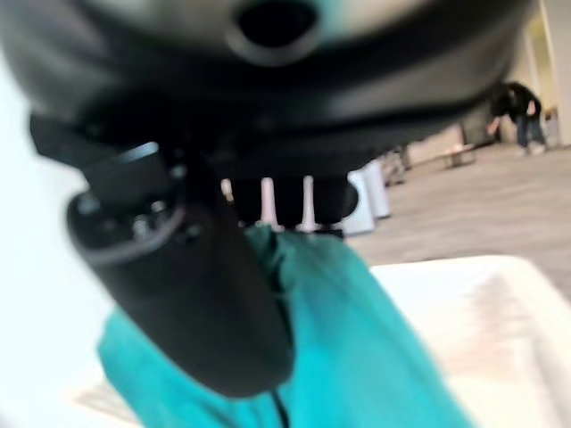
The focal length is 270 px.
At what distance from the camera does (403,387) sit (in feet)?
0.238

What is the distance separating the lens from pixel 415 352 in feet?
0.247

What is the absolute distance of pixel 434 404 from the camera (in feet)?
0.237

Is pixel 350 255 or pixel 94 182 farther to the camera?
pixel 350 255

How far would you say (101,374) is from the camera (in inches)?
10.21

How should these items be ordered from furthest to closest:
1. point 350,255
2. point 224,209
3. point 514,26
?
point 350,255, point 224,209, point 514,26

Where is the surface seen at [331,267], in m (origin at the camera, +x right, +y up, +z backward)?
(0.014, -0.013, -0.081)

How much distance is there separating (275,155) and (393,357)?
62 mm

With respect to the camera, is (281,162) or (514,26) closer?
(514,26)

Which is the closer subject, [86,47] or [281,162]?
[86,47]

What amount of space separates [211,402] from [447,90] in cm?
10.8

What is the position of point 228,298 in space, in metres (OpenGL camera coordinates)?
(-0.014, -0.018, -0.065)

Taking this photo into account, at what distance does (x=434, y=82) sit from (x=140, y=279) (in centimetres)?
6.9

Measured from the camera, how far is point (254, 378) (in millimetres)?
76

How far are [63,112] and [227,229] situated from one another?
0.038 meters

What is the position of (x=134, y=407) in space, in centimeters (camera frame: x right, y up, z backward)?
(-5.4, -6.6, -9.6)

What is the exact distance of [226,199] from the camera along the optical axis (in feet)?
0.210

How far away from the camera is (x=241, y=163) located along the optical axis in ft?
0.237

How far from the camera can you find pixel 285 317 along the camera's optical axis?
0.079 m

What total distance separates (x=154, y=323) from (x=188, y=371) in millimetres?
19

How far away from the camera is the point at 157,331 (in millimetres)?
63

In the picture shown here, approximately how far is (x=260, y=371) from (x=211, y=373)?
1.3 centimetres

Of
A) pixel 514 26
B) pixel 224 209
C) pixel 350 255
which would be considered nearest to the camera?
pixel 514 26
